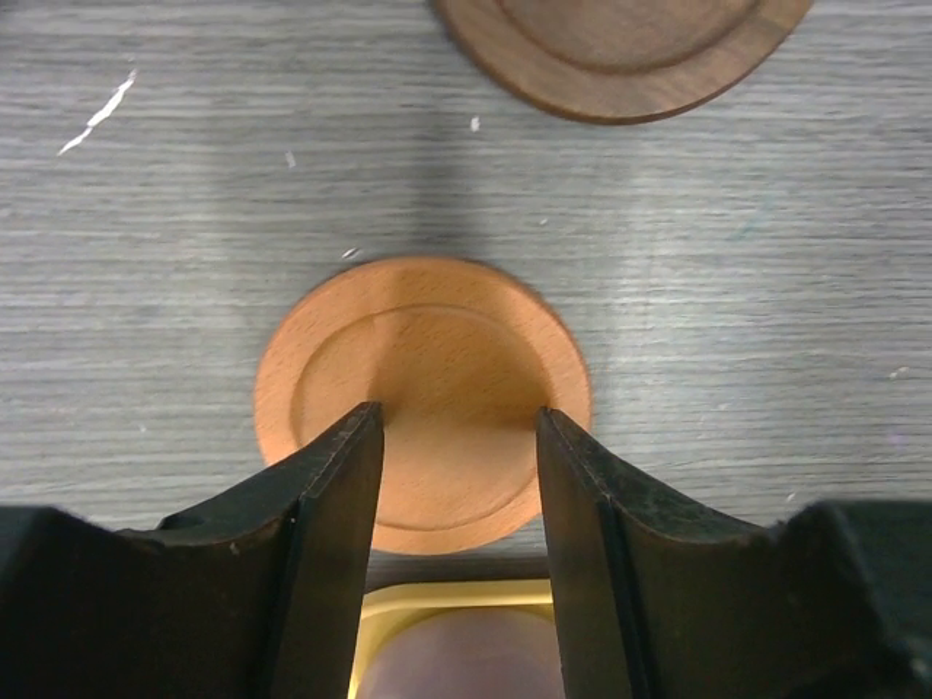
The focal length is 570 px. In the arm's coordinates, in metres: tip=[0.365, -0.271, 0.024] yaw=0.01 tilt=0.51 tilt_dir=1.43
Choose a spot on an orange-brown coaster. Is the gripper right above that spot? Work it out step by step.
Orange-brown coaster: at (460, 350)
Where the gripper would land: (456, 410)
Offset right in the image ≈ 0.001 m
Offset up in the image ≈ 0.017 m
Image right, in the arm's axes = (cos(yaw), sin(yaw)) = (cos(0.01), sin(0.01)) = (1.000, 0.010)
Image up, in the arm's axes = (-sin(yaw), cos(yaw)) = (-0.010, 1.000)
Move = offset right · image right + offset up · image up = 0.001 · (1.000, 0.010) + 0.017 · (-0.010, 1.000) = (0.001, 0.017) m
Target = tip + move = (0.365, -0.271) + (0.001, 0.017) = (0.366, -0.254) m
Length of the move = √(0.001² + 0.017²) = 0.017 m
Lined up (within 0.02 m)? 0.017 < 0.02, so yes
